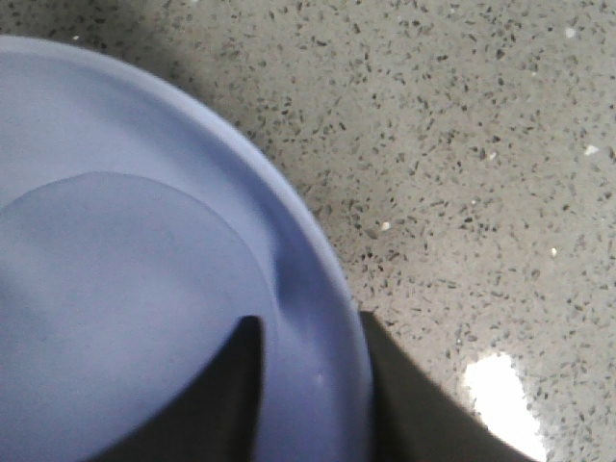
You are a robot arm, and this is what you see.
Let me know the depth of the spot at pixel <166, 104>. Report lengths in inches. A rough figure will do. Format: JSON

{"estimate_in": 5}

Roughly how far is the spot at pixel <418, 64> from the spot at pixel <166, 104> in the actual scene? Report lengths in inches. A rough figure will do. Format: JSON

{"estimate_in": 4}

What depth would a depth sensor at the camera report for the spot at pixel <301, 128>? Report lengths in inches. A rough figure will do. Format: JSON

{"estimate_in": 6}

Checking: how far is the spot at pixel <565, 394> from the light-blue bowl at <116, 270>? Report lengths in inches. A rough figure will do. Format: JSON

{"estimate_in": 6}

